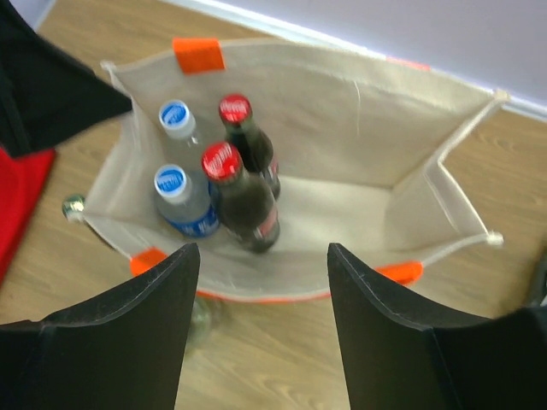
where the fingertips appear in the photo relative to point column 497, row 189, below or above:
below
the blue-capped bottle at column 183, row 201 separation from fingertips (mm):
187
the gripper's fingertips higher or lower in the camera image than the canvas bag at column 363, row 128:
lower
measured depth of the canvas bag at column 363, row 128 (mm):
351
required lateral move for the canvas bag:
right
